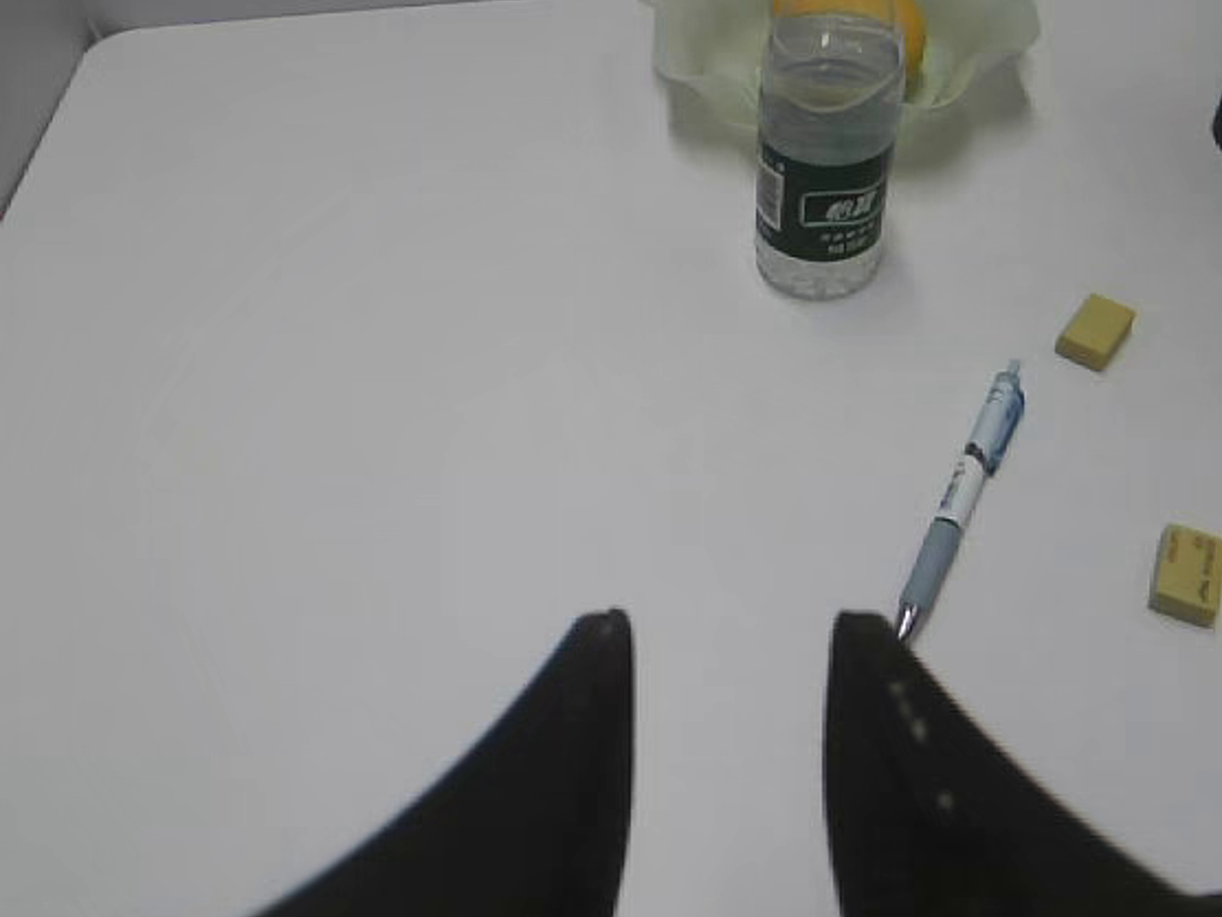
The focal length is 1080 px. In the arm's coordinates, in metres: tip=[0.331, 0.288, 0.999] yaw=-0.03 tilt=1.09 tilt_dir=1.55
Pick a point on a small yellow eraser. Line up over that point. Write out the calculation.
Small yellow eraser: at (1102, 324)
Where the gripper would land: below the picture
Gap right in the picture ≈ 0.167 m
Gap up in the picture ≈ 0.282 m
Picture right, in the arm's axes = (cos(yaw), sin(yaw)) = (cos(-0.03), sin(-0.03)) = (1.000, -0.030)
Picture up, in the arm's axes = (-sin(yaw), cos(yaw)) = (0.030, 1.000)
Move = gap right × picture right + gap up × picture up = 0.167 × (1.000, -0.030) + 0.282 × (0.030, 1.000) = (0.175, 0.277) m
Goal = tip + move = (0.331, 0.288) + (0.175, 0.277) = (0.506, 0.565) m
Distance to move = √(0.175² + 0.277²) = 0.328 m
Lined up to begin with (within 0.02 m)? 0.328 ≥ 0.02, so no
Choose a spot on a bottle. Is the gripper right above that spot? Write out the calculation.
Bottle: at (831, 64)
Where the gripper would land: below the picture
Gap right in the picture ≈ 0.043 m
Gap up in the picture ≈ 0.319 m
Picture right, in the arm's axes = (cos(yaw), sin(yaw)) = (cos(-0.03), sin(-0.03)) = (1.000, -0.030)
Picture up, in the arm's axes = (-sin(yaw), cos(yaw)) = (0.030, 1.000)
Move = gap right × picture right + gap up × picture up = 0.043 × (1.000, -0.030) + 0.319 × (0.030, 1.000) = (0.053, 0.318) m
Goal = tip + move = (0.331, 0.288) + (0.053, 0.318) = (0.384, 0.606) m
Distance to move = √(0.053² + 0.318²) = 0.322 m
Lined up (within 0.02 m)? 0.322 ≥ 0.02, so no
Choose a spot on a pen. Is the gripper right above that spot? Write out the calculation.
Pen: at (1003, 407)
Where the gripper would land: below the picture
Gap right in the picture ≈ 0.117 m
Gap up in the picture ≈ 0.238 m
Picture right, in the arm's axes = (cos(yaw), sin(yaw)) = (cos(-0.03), sin(-0.03)) = (1.000, -0.030)
Picture up, in the arm's axes = (-sin(yaw), cos(yaw)) = (0.030, 1.000)
Move = gap right × picture right + gap up × picture up = 0.117 × (1.000, -0.030) + 0.238 × (0.030, 1.000) = (0.124, 0.234) m
Goal = tip + move = (0.331, 0.288) + (0.124, 0.234) = (0.455, 0.522) m
Distance to move = √(0.124² + 0.234²) = 0.265 m
Lined up (within 0.02 m)? 0.265 ≥ 0.02, so no
